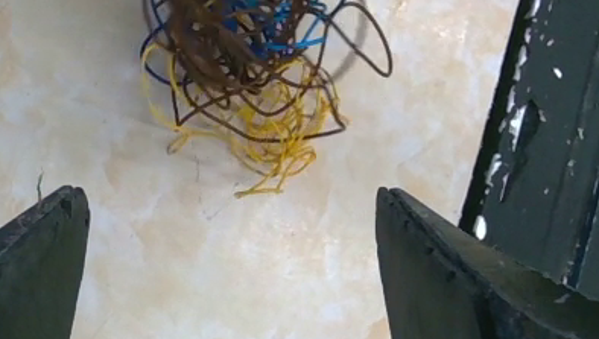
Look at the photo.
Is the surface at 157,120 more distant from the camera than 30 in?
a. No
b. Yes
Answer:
a
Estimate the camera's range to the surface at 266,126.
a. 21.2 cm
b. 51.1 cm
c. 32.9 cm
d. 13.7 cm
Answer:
c
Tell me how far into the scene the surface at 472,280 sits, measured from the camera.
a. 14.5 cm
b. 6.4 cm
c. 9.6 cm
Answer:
c
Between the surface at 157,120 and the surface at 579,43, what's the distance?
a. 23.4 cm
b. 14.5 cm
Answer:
a
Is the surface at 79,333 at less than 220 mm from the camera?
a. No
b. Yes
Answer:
a
